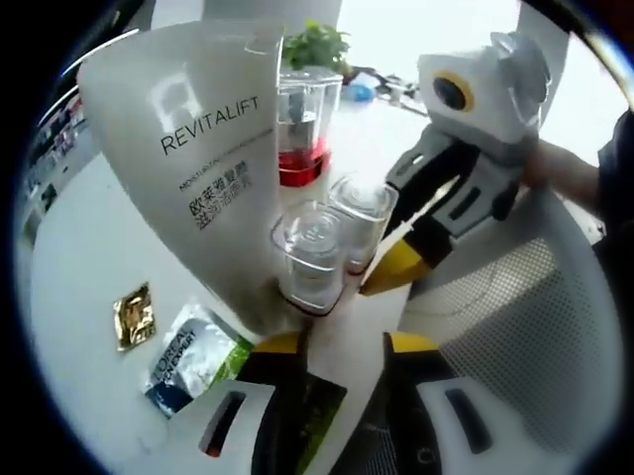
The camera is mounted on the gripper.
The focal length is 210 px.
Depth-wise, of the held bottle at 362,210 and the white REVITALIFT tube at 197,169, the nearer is the white REVITALIFT tube.
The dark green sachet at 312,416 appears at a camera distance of twelve centimetres.
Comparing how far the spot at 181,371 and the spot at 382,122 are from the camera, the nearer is the spot at 181,371.
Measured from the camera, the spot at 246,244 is six centimetres away.
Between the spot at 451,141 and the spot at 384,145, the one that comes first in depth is the spot at 451,141.
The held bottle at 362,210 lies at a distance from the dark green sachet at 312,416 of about fifteen centimetres.
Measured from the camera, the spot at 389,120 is fifty-six centimetres away.
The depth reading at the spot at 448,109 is nine centimetres.
